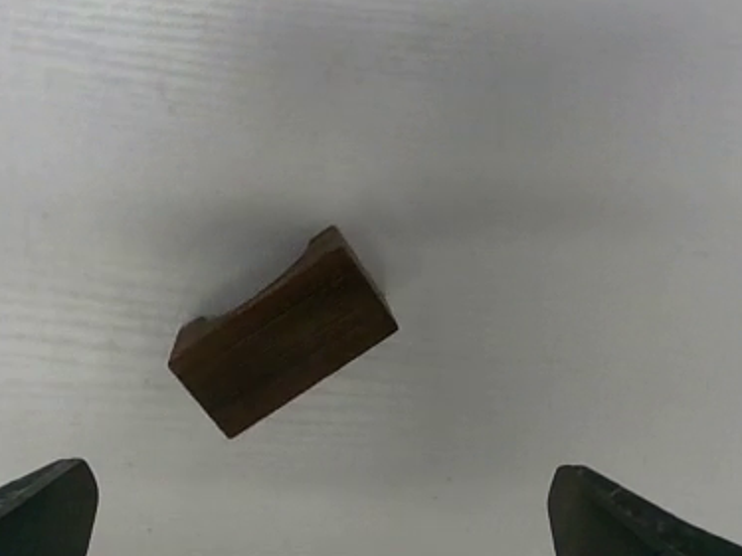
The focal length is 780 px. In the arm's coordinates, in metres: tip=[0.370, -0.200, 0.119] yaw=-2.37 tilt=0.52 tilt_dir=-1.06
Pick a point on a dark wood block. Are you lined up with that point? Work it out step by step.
Dark wood block: pixel (246, 359)
Spot straight below the gripper: (294, 359)
Gap right in the image ≈ -0.013 m
Gap up in the image ≈ 0.000 m
Image right, in the arm's axes = (cos(yaw), sin(yaw)) = (cos(-2.37), sin(-2.37)) = (-0.717, -0.697)
Image up, in the arm's axes = (-sin(yaw), cos(yaw)) = (0.697, -0.717)
Move = gap right × image right + gap up × image up = -0.013 × (-0.717, -0.697) + 0.000 × (0.697, -0.717) = (0.009, 0.009) m
New position = tip + move = (0.370, -0.200) + (0.009, 0.009) = (0.379, -0.191) m
Length of the move = √(0.009² + 0.009²) = 0.013 m
Lined up (within 0.02 m)? 0.013 < 0.02, so yes
